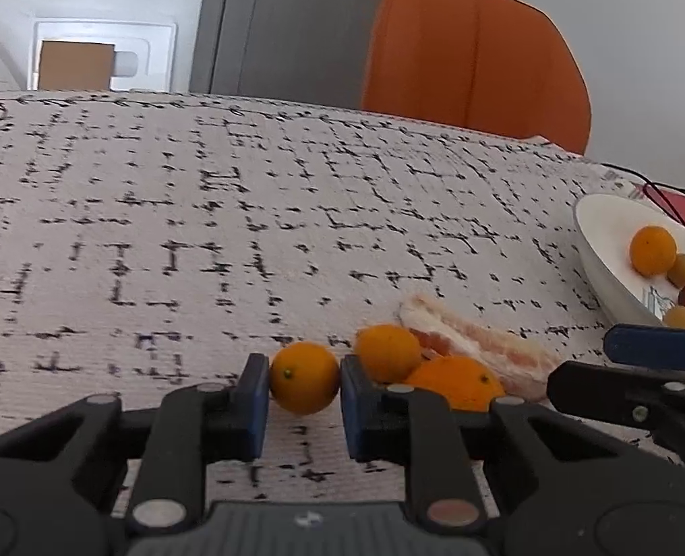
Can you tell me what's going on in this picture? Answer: A dark gripper is closing around a small orange fruit on a table covered with a white and black patterned cloth, with more fruit and a bowl nearby.
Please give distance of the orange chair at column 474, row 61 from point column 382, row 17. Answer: I get 8.4 inches.
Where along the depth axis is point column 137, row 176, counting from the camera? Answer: Point column 137, row 176 sits about 10.7 inches away.
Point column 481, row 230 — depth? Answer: That's 12.7 inches.
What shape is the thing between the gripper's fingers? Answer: Round, like a small ball.
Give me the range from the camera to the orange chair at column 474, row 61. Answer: The orange chair at column 474, row 61 sits about 30.0 inches away.
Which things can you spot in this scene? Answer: I can see small orange fruits, a pale pinkish elongated item, a white bowl with fruit in it, a patterned tablecloth, an orange chair and a dark gripper.
